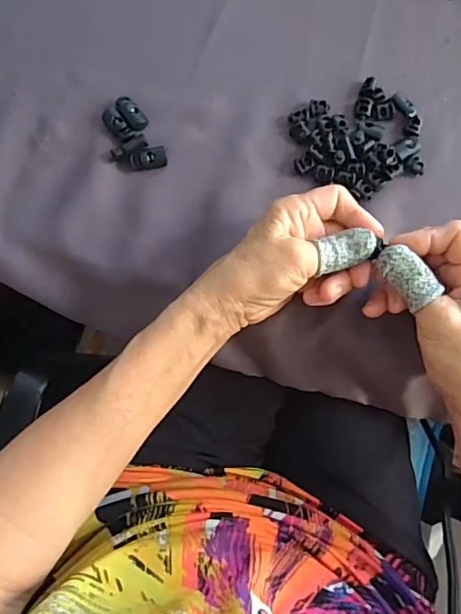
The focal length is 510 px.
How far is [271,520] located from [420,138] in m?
0.299

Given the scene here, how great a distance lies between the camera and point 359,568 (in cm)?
34.8

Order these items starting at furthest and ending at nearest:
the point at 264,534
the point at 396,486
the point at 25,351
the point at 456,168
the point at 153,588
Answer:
the point at 25,351, the point at 396,486, the point at 456,168, the point at 264,534, the point at 153,588

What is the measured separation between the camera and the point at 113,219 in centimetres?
37.8

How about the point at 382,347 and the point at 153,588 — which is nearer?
the point at 153,588

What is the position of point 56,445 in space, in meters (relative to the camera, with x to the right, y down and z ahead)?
(-0.099, 0.080, 0.297)

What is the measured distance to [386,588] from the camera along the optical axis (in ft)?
1.146

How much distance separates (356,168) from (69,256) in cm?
22.0

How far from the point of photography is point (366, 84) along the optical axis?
1.257ft

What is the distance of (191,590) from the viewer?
1.000 feet

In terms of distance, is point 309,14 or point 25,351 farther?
point 25,351

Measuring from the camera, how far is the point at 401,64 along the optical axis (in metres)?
0.392

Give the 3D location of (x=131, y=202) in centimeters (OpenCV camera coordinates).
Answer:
(-7.2, -7.8, 38.0)

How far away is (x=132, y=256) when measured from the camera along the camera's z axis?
0.375m

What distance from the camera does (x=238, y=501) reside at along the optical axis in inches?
14.32

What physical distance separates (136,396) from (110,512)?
0.116 meters

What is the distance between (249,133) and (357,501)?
0.301 meters

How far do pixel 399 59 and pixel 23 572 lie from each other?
43.4 centimetres

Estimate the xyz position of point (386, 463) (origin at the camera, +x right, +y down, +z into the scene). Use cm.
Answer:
(13.2, 13.1, 42.2)

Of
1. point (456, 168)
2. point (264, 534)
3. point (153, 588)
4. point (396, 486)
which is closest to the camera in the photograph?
point (153, 588)

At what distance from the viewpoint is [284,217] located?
1.040 feet

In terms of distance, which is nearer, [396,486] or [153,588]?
[153,588]

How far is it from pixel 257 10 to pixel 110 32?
0.388ft
